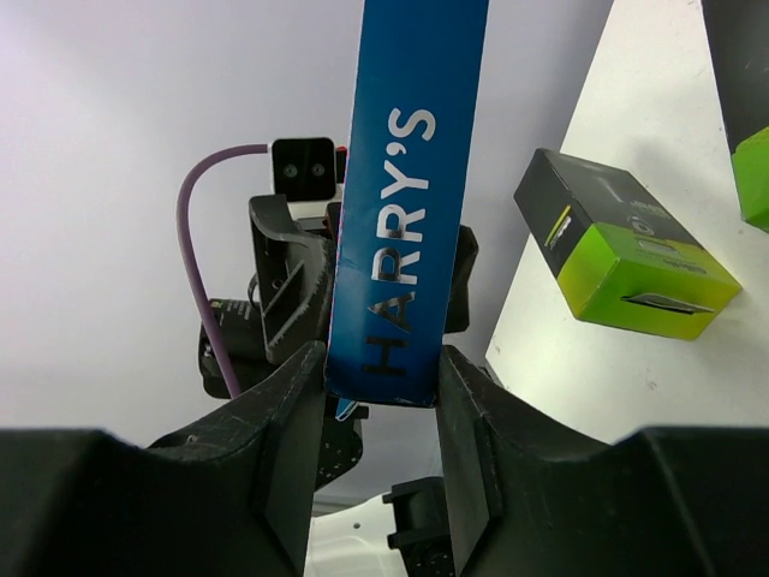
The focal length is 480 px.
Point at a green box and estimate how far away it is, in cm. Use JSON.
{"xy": [629, 267], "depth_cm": 30.2}
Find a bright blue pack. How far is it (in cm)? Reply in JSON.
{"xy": [421, 51], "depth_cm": 12.8}
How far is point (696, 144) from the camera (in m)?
0.378
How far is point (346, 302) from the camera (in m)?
0.134
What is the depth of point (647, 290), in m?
0.311
